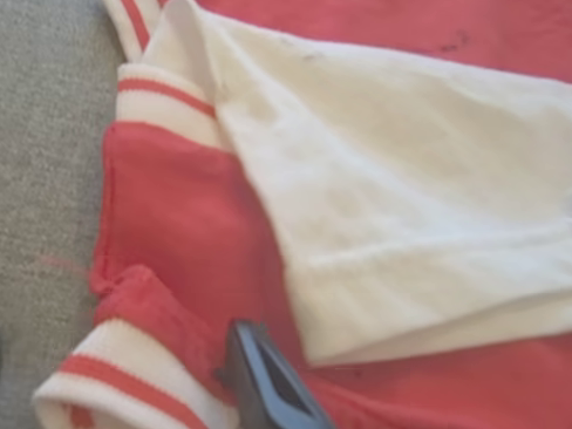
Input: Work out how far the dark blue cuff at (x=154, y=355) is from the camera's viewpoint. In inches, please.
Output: no dark blue cuff in view
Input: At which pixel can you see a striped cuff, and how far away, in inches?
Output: (x=121, y=407), 3 in
